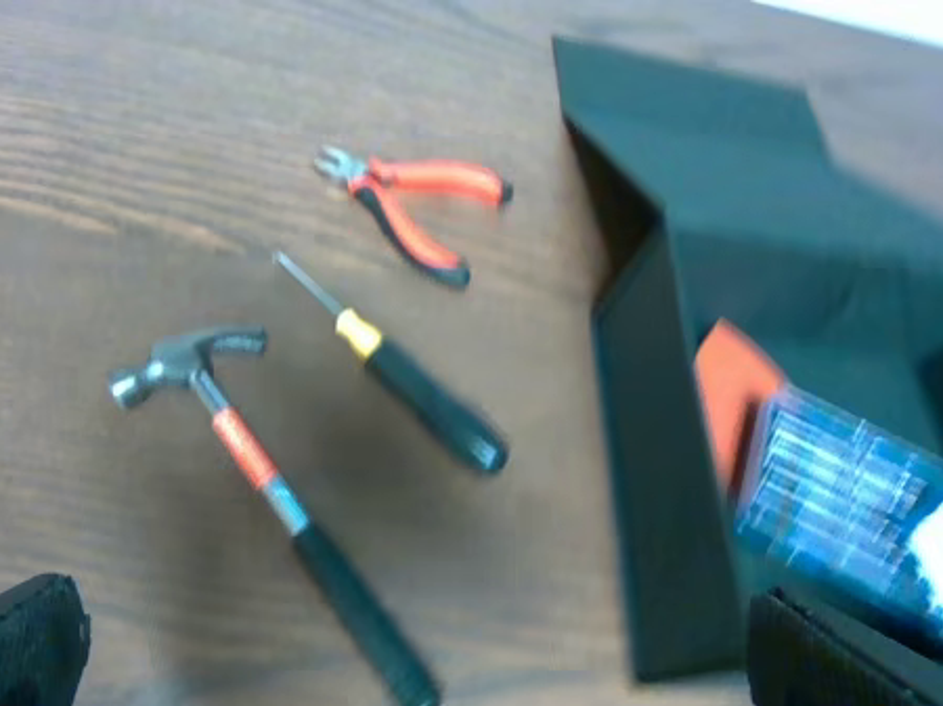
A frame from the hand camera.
30 cm forward along the gripper axis — would that still leave it short of the black-and-yellow screwdriver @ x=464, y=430?
Answer: no
8 cm forward along the gripper axis — would that still leave it short of the hammer?
Answer: yes
Is the hammer on the left or right of the gripper as seen in the photo?
Answer: left
Which way should I jog the tool to line it up with the black-and-yellow screwdriver, left or right?
Answer: right
